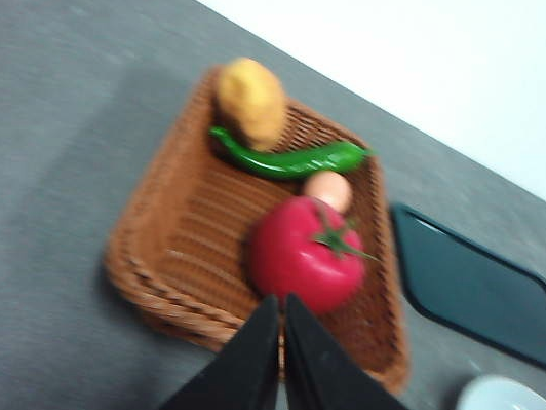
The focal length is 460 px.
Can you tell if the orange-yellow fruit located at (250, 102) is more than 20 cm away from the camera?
Yes.

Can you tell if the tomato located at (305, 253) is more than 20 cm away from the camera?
Yes.

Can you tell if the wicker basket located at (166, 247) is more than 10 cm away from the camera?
Yes.

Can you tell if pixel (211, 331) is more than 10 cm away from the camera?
Yes.

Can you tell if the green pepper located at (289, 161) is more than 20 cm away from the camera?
Yes.

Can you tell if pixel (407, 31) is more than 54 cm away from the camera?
Yes.

